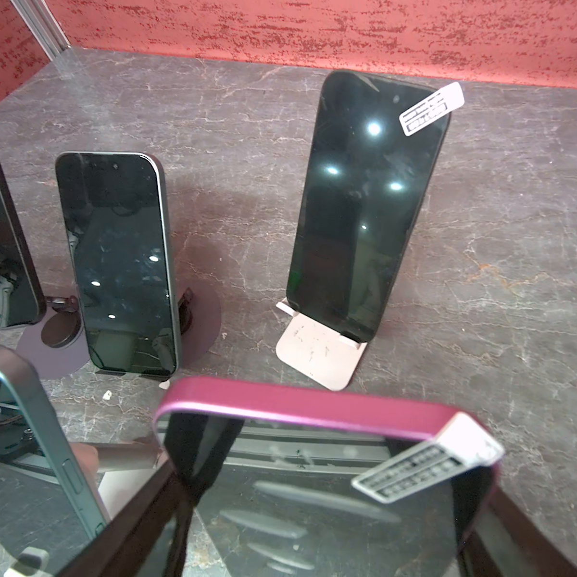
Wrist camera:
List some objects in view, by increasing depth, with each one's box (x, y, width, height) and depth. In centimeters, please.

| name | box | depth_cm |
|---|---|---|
| black smartphone | [287, 71, 163, 271] | 18.5 |
| white phone stand | [3, 439, 163, 138] | 19.0 |
| black smartphone | [56, 152, 125, 226] | 21.0 |
| white phone stand | [276, 299, 91, 92] | 26.4 |
| black phone stand | [16, 296, 73, 84] | 29.3 |
| black phone stand | [178, 280, 43, 87] | 30.3 |

